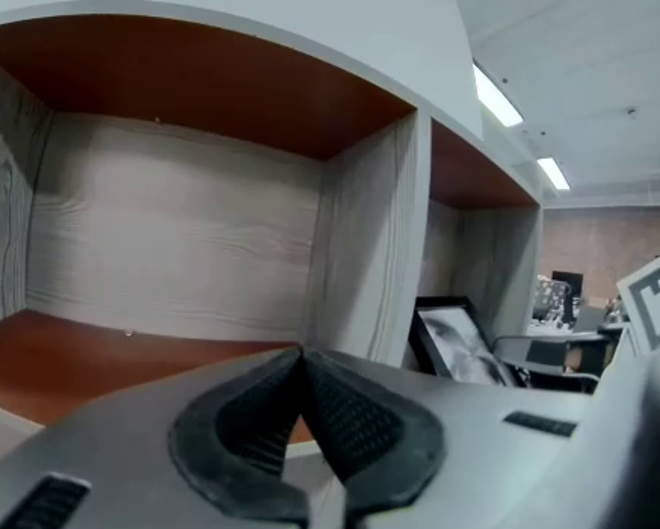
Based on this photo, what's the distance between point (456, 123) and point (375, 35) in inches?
~10.6 inches

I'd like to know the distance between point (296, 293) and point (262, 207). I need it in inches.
About 3.8 inches apart.

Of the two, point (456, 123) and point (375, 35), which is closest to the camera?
Point (456, 123) is closer.

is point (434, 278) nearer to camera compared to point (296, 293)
No

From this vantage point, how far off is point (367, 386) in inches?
Around 3.1 inches.

